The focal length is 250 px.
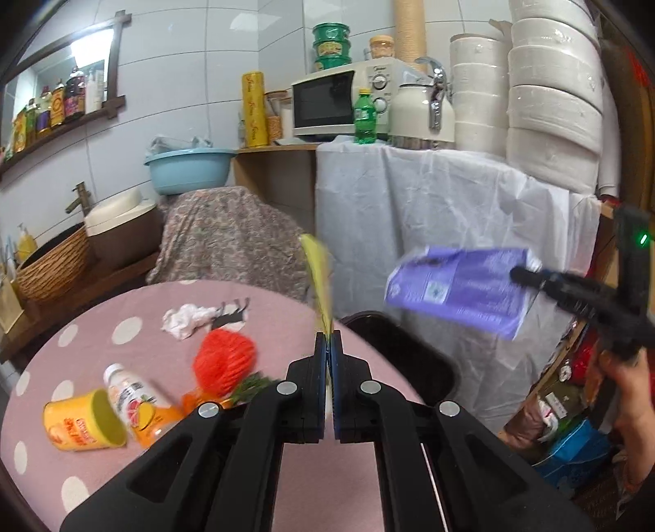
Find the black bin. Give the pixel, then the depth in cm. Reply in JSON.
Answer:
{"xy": [414, 356], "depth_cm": 52.3}

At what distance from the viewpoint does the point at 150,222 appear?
55.1 centimetres

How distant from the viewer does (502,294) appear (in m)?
0.19

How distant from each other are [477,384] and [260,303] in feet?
1.71

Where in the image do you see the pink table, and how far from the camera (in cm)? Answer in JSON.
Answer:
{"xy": [123, 311], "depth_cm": 36.4}

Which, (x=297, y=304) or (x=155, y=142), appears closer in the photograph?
(x=297, y=304)

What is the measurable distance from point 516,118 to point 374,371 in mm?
513

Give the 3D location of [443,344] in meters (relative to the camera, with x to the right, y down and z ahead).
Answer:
(0.276, 0.169, 0.543)

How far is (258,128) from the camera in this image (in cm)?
90.3

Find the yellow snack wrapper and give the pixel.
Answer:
(318, 282)

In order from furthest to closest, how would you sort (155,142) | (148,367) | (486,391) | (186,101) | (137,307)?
(186,101) → (155,142) → (486,391) → (137,307) → (148,367)

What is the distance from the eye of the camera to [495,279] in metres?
0.20

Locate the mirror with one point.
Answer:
(62, 74)

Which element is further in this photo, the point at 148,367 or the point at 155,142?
the point at 155,142

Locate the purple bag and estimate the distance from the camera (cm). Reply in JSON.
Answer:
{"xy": [459, 287], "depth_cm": 22.2}

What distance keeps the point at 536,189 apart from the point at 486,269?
0.28m

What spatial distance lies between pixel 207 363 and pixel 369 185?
1.727 ft

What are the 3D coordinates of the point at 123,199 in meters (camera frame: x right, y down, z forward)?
(-0.536, -0.195, 0.470)

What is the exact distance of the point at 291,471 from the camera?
6.89 inches

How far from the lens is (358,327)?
1.935 feet

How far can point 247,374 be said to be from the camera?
260 millimetres

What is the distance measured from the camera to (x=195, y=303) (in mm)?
390
